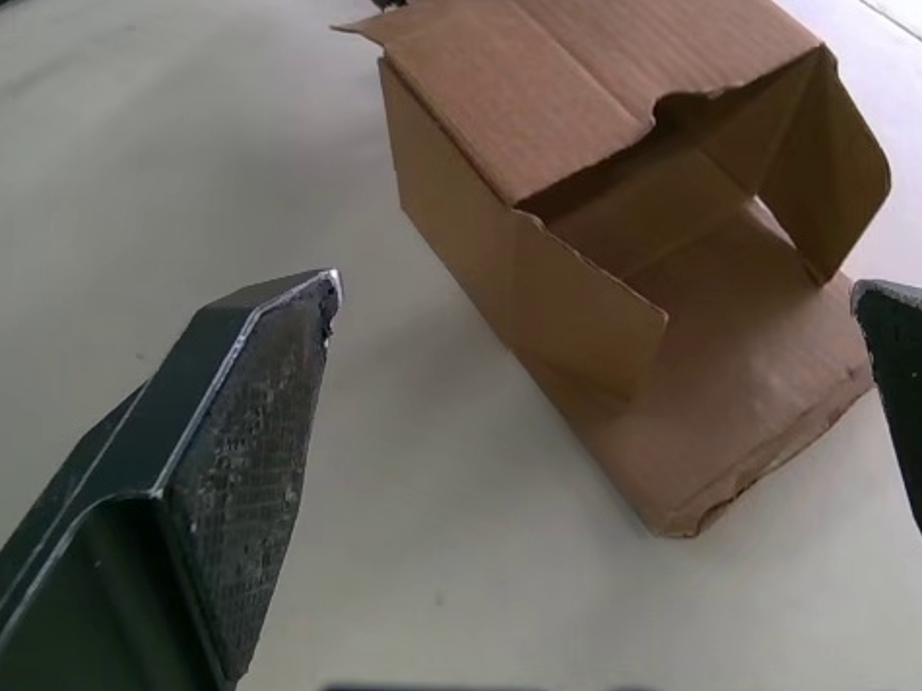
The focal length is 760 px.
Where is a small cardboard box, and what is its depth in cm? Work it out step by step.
Pixel: (596, 98)
Edge pixels: (482, 313), (823, 47)
Apparent size = sqrt((823 - 482)^2 + (313 - 47)^2) = 432 px
Physical size ≈ 11.2 cm
Depth = focal length * physical size / apparent size = 760 * 11.2 / 432 = 19.7 cm
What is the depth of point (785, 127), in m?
0.212
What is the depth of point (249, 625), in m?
0.072
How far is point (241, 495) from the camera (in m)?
0.070
